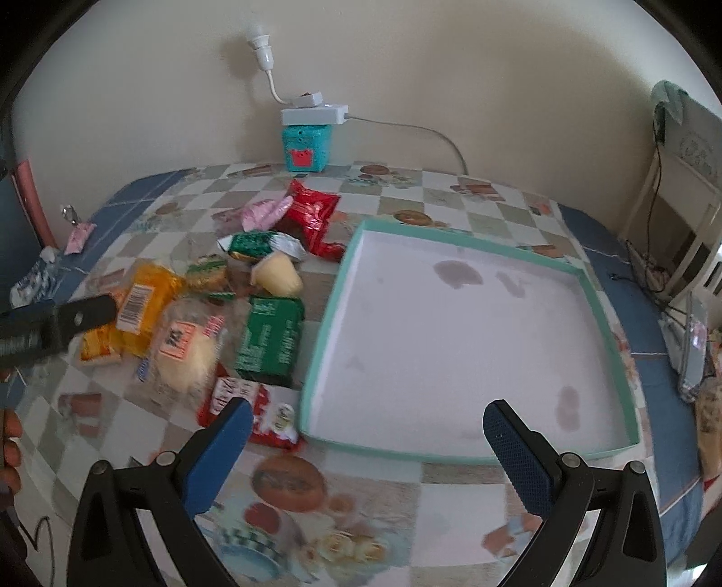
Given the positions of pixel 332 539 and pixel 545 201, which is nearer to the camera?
pixel 332 539

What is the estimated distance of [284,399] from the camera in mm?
173

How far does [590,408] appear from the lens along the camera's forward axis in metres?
0.192

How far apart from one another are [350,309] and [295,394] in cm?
10.2

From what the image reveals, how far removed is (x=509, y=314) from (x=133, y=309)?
0.365 m

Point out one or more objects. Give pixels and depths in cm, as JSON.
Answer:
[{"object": "counter", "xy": [451, 510], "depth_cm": 15.0}]

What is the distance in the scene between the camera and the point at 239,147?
0.477 metres

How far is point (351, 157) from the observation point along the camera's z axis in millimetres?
490

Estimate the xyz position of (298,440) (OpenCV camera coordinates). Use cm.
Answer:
(-4.3, 7.9, 16.5)

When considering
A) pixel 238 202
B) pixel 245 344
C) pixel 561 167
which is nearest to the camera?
pixel 245 344

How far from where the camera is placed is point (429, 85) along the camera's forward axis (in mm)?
355

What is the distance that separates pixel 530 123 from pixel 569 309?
386mm

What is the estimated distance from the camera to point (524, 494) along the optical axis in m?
0.064

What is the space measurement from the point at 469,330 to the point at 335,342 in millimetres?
123

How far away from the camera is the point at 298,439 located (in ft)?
0.537

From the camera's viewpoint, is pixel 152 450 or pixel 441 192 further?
pixel 441 192

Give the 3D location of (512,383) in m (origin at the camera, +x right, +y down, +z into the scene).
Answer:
(0.127, 0.056, 0.212)

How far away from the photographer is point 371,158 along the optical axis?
1.602 ft
